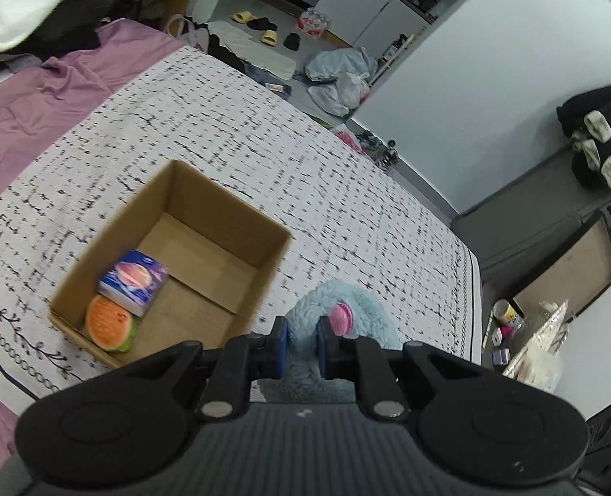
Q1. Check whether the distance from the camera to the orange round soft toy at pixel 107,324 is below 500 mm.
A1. Yes.

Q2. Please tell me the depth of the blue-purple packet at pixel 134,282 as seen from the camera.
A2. Approx. 250 mm.

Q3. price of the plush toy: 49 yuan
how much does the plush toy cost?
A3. 49 yuan

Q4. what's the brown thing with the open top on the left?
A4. a cardboard box

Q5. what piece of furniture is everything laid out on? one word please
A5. bed

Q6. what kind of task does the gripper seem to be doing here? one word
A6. packing

